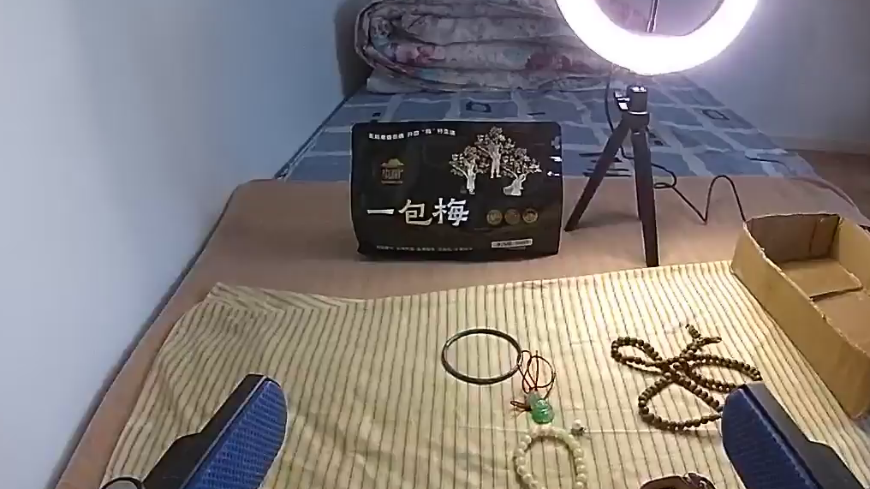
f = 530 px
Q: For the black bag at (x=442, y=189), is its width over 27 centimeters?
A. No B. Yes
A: A.
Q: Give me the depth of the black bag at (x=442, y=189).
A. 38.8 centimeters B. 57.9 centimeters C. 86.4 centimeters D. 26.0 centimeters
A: B.
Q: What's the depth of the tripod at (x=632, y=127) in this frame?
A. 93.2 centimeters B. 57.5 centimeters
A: B.
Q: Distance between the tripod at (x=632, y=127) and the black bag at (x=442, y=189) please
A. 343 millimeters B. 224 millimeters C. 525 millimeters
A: B.
